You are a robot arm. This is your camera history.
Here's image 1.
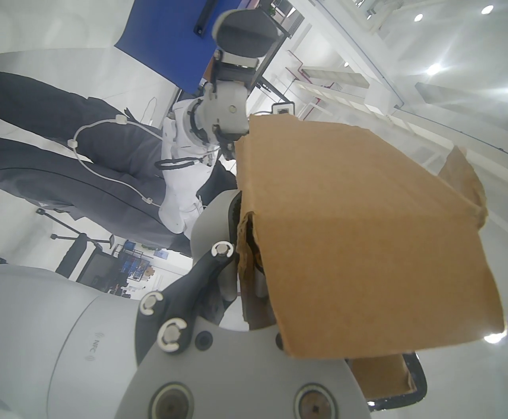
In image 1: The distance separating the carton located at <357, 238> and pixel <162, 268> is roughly 4.71 m.
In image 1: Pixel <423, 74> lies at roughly 3.95 m from the camera.
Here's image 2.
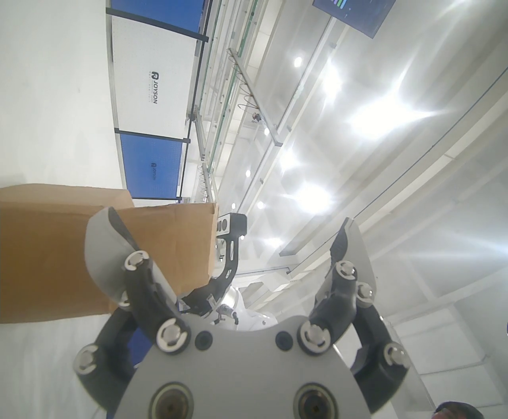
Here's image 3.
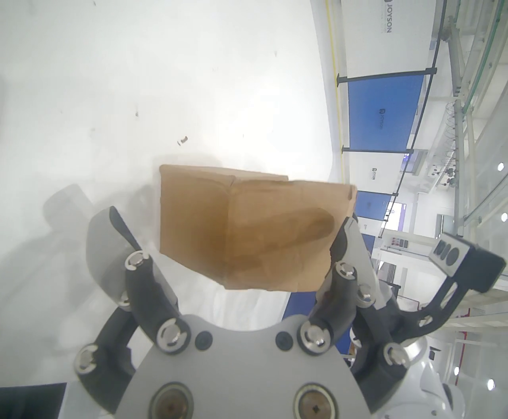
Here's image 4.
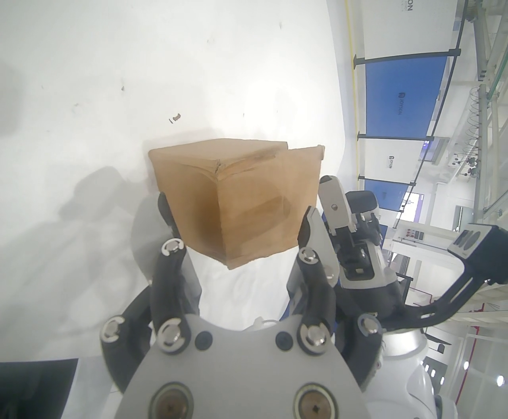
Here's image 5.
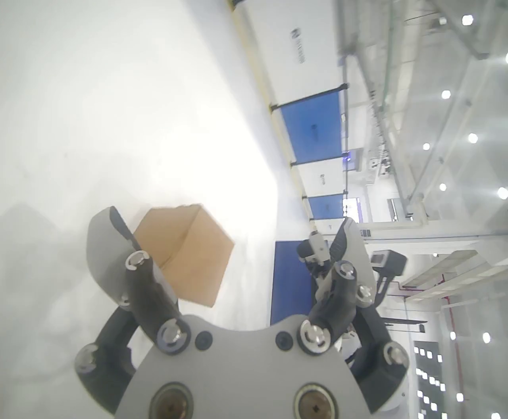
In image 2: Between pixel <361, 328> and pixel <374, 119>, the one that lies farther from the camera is pixel <374, 119>.
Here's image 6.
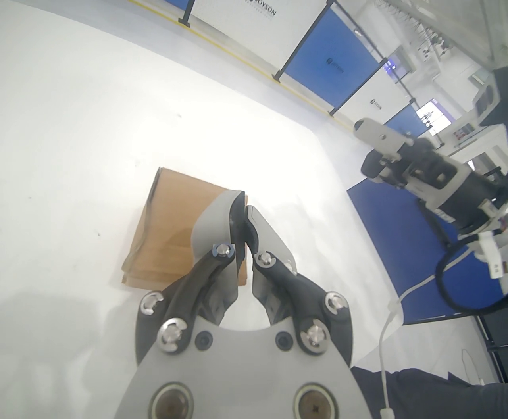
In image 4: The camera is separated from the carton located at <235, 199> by 0.11 m.
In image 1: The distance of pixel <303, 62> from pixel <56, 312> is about 8.02 m.
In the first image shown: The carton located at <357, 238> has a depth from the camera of 0.07 m.
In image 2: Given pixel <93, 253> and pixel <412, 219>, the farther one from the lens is pixel <412, 219>.
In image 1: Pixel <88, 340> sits 0.26 m from the camera.
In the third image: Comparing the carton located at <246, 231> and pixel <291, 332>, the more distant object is the carton located at <246, 231>.
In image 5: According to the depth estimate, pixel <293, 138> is 3.53 m from the camera.
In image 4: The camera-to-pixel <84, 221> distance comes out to 0.13 m.
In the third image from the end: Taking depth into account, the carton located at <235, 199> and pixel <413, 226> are 6.23 m apart.
